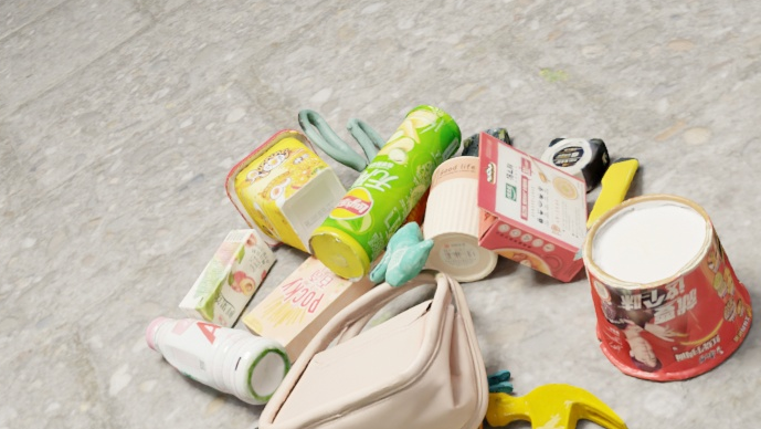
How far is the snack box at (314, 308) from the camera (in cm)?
110.0
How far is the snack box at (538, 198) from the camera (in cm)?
99.4
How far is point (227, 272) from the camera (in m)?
1.132
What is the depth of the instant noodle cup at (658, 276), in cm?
87.0
